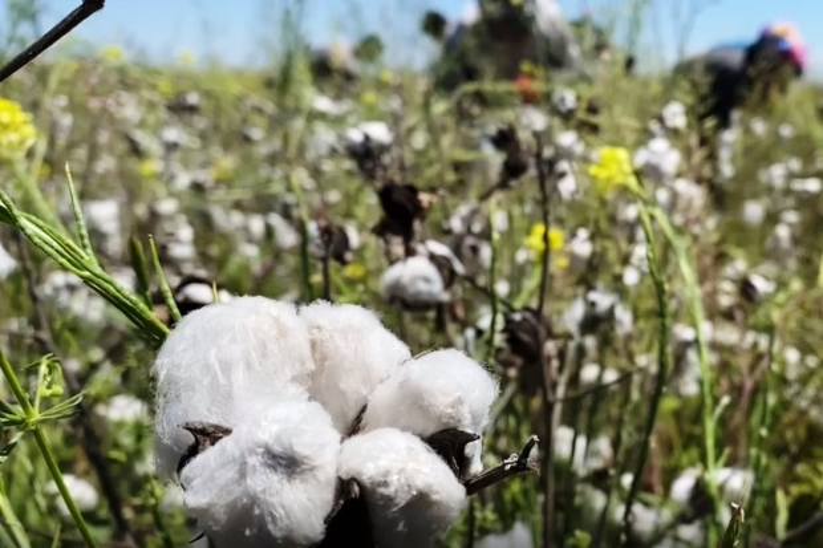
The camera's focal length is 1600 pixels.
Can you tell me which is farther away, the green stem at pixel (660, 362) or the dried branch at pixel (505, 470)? The green stem.
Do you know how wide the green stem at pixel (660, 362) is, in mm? 6mm.
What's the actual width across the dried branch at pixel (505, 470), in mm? 5mm.
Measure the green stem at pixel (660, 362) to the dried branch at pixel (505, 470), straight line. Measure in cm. 23cm.
